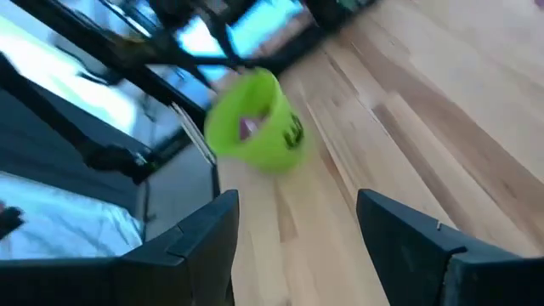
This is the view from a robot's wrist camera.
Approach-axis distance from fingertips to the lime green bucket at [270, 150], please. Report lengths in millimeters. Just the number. 291
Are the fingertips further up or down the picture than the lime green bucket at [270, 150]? down
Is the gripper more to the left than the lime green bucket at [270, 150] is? no
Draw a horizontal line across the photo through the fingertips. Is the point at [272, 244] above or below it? below
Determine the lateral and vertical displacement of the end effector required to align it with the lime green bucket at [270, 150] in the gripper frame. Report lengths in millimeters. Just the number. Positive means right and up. [-21, -83]
